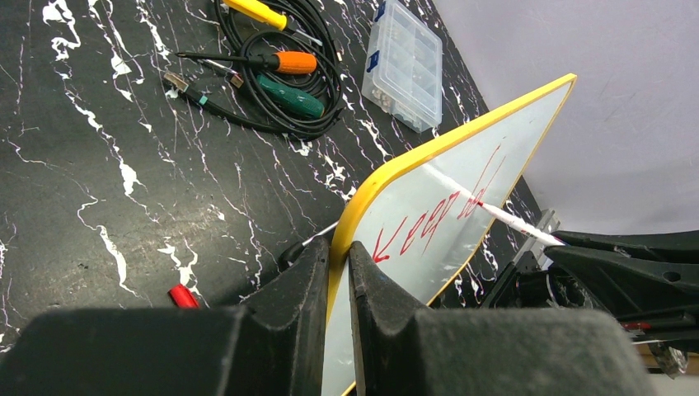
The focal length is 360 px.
**A rangefinder aimed at the yellow-handled screwdriver near 283,25 accidentally measured the white marker near 549,241 instead. Is the resulting reading for the yellow-handled screwdriver near 283,25 too high or too low?
(A) too high
(B) too low**
(B)

**Which direction, right or left, should a viewer glance to move from the yellow-handled screwdriver near 283,25 over to the white marker near 549,241 in this picture?
(A) left
(B) right**
(B)

**Starting at the red cap near 183,297 in the picture, which horizontal direction leads toward the white marker near 549,241, right or left?
(A) left
(B) right**
(B)

**If a point cloud filter discards everything nearer than a cutoff distance, which of the yellow-handled screwdriver near 283,25 or the red cap near 183,297 could survive while the other is cut?
(A) the yellow-handled screwdriver
(B) the red cap**
(A)

